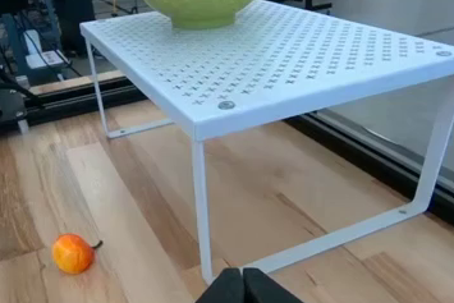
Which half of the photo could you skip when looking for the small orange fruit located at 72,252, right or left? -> right
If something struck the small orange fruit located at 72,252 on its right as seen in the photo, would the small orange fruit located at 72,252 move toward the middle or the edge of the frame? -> the edge
